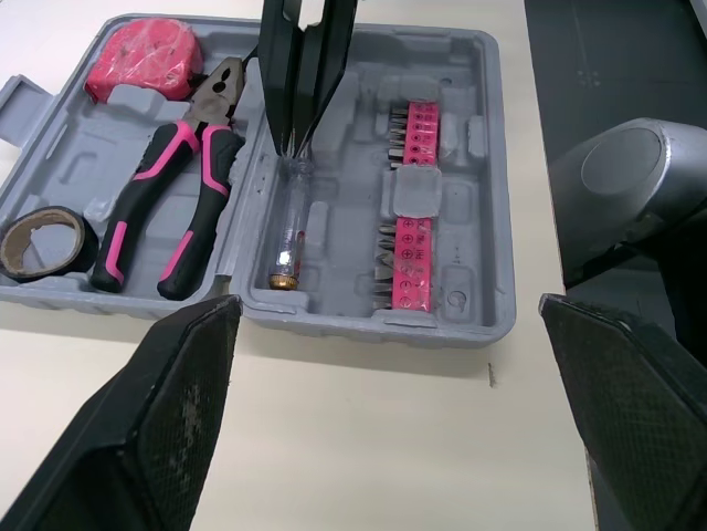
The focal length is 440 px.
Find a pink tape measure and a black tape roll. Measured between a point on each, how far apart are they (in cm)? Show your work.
Pink tape measure: pixel (137, 68), depth ≈ 24.9 cm
Black tape roll: pixel (43, 240), depth ≈ 20.7 cm
Gap in the image plane ≈ 10.6 cm
Depth gap = 24.9 - 20.7 = 4.2 cm
Straight-line distance = √(gap in the image plane² + depth gap²) = √(10.6² + 4.2²) = 11.4 cm
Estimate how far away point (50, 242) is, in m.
0.206
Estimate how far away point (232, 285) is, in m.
0.181
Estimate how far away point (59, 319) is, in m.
0.199
